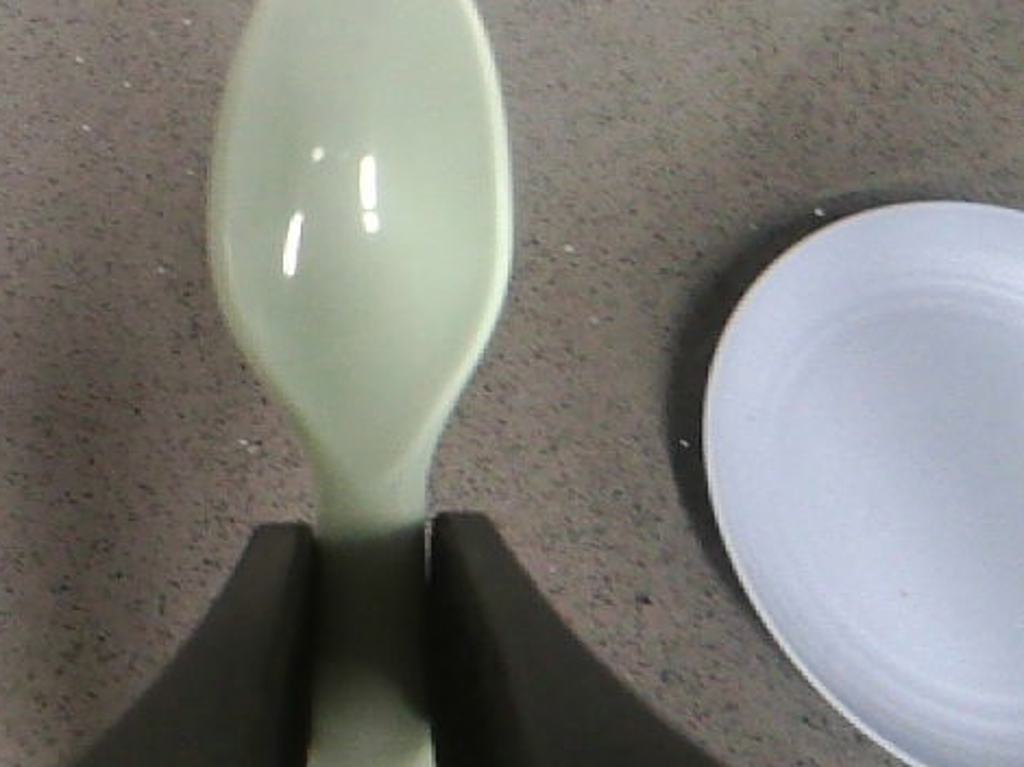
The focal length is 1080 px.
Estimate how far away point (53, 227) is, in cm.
45.4
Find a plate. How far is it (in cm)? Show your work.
Location: (896, 397)
Endpoints: (895, 205), (895, 755)
Span in pixels = 755 - 205 = 550 px
Actual span ≈ 20.6 cm
Distance from the camera = focal length · actual span / span in pixels = 1080 · 20.6 / 550 = 40.5 cm
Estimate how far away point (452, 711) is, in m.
0.099
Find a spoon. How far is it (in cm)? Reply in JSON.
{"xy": [358, 164], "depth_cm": 12.6}
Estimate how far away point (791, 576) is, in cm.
38.6
